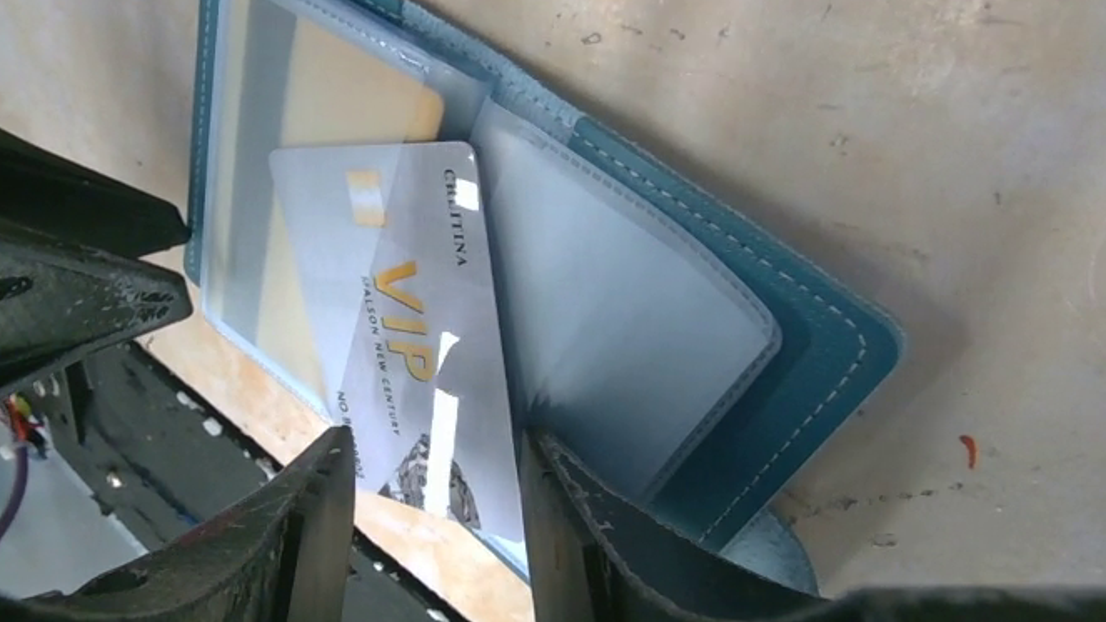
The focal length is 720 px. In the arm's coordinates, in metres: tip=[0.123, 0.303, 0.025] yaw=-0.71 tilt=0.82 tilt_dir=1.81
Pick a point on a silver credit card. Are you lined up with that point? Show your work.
Silver credit card: at (419, 336)
Spot straight below the gripper: (452, 431)
Offset right in the image ≈ -0.008 m
Offset up in the image ≈ 0.020 m
Image right, in the arm's axes = (cos(yaw), sin(yaw)) = (cos(-0.71), sin(-0.71)) = (0.758, -0.652)
Image up, in the arm's axes = (-sin(yaw), cos(yaw)) = (0.652, 0.758)
Move = offset right × image right + offset up × image up = -0.008 × (0.758, -0.652) + 0.020 × (0.652, 0.758) = (0.007, 0.020) m
New position = tip + move = (0.123, 0.303) + (0.007, 0.020) = (0.130, 0.323) m
Length of the move = √(0.007² + 0.020²) = 0.021 m
Lined up (within 0.02 m)? 0.021 ≥ 0.02, so no
